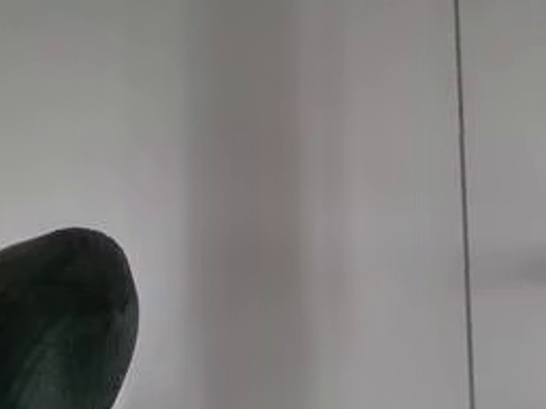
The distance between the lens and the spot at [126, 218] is 25 inches.
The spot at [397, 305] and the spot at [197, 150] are 8 inches apart.
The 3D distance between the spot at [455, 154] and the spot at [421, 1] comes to 5 inches.
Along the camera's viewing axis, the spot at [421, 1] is 28 inches out.
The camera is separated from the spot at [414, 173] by 27 inches.
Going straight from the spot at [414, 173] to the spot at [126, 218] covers 9 inches.
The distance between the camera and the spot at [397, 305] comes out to 26 inches.
